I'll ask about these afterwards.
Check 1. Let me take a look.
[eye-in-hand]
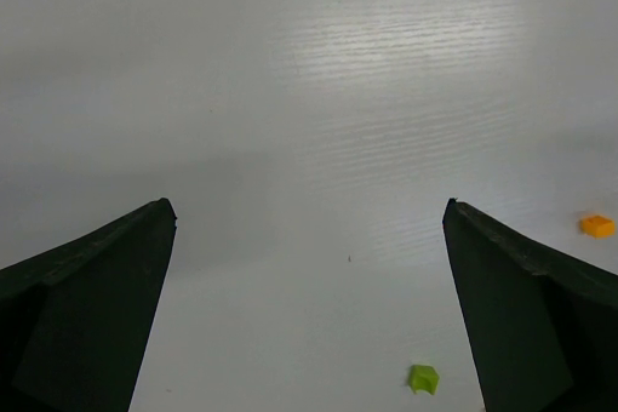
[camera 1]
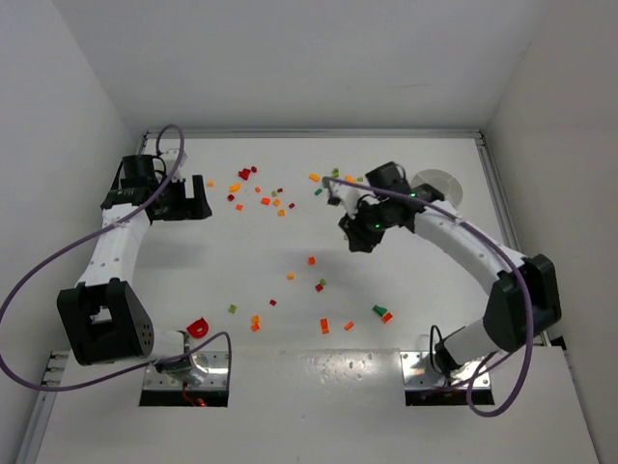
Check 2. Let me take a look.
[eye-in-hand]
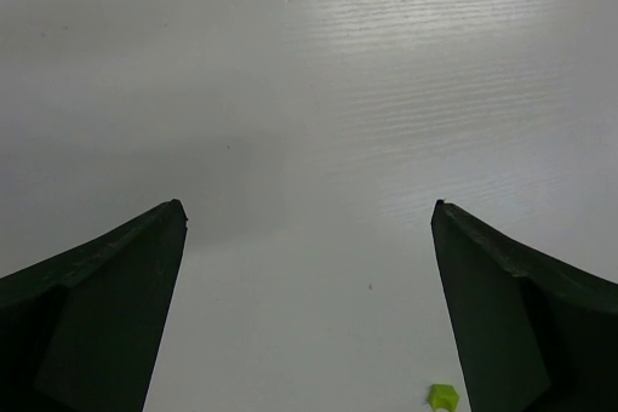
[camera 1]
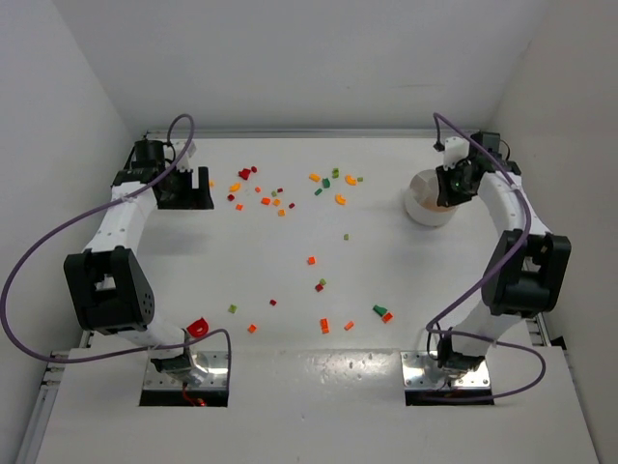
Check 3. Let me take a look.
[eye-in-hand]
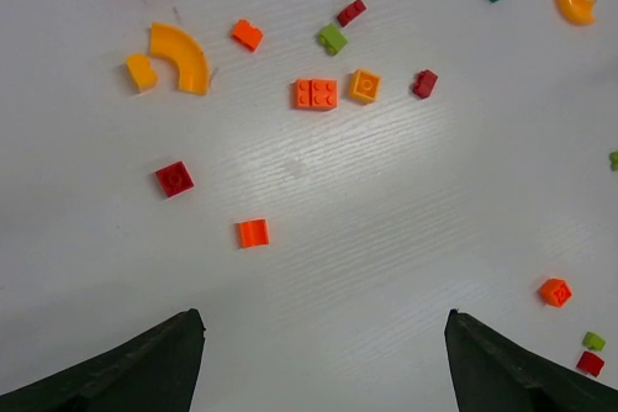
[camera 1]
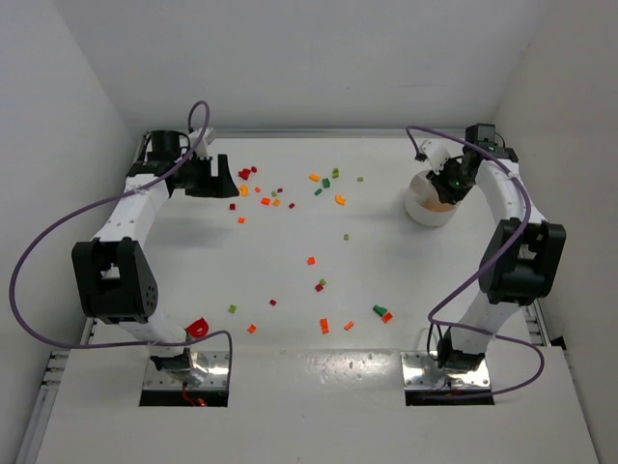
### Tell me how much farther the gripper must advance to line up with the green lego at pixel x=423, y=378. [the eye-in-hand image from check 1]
13 mm

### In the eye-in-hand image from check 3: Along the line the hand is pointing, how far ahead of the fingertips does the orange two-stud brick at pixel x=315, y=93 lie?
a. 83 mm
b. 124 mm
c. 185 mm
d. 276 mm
c.

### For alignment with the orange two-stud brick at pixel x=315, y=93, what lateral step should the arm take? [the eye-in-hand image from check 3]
Left: 9 mm

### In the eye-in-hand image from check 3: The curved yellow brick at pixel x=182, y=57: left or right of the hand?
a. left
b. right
a.

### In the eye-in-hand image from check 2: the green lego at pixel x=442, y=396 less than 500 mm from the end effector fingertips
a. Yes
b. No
a.

